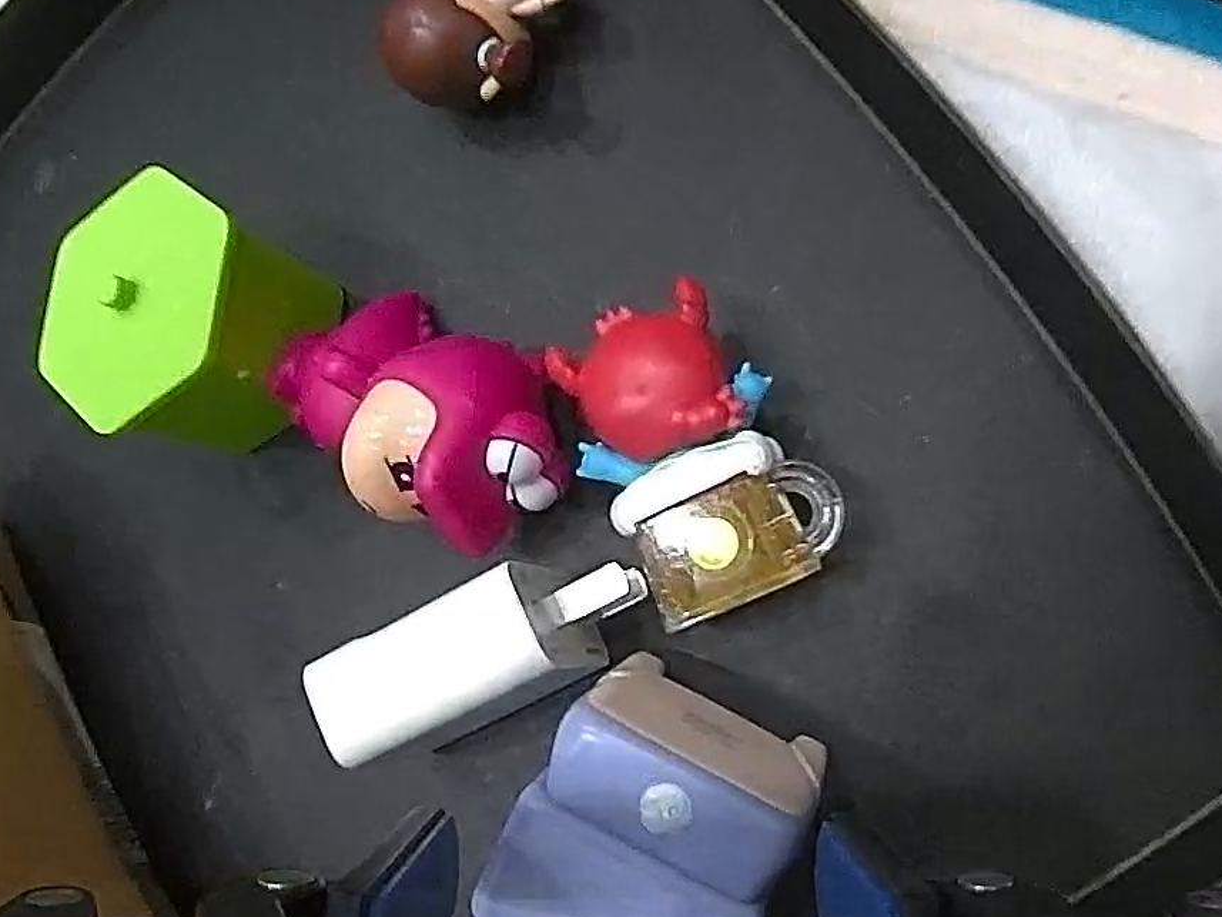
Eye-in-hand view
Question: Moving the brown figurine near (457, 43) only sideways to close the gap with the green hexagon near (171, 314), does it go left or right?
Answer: left

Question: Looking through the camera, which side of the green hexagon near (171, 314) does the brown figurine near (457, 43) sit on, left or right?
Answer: right

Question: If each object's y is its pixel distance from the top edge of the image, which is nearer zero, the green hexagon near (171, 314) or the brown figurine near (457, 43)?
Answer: the brown figurine

